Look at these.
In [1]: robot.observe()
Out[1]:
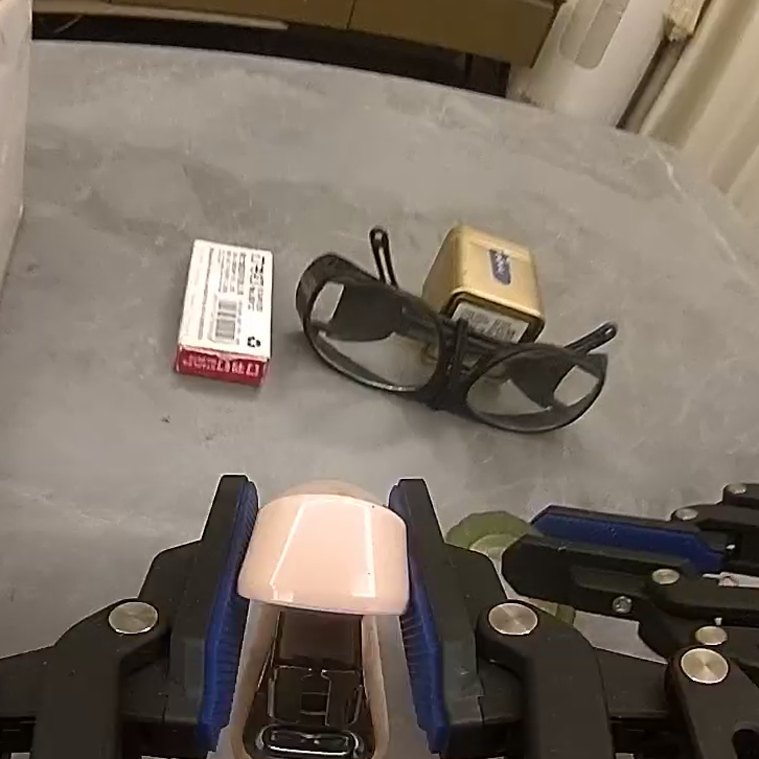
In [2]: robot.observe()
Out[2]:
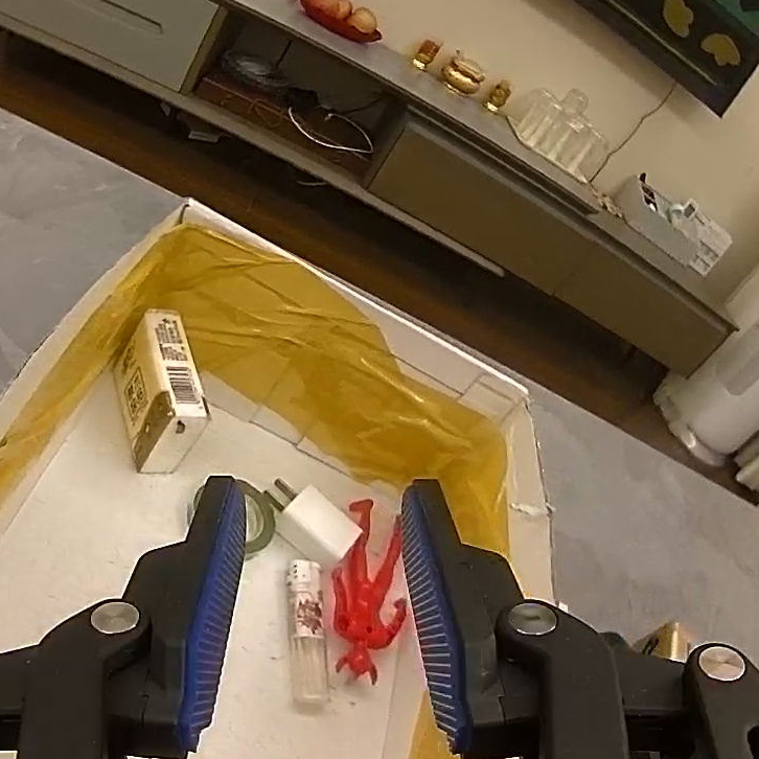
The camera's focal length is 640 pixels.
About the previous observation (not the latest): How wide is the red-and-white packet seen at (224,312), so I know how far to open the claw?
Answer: I'd estimate 3.7 cm.
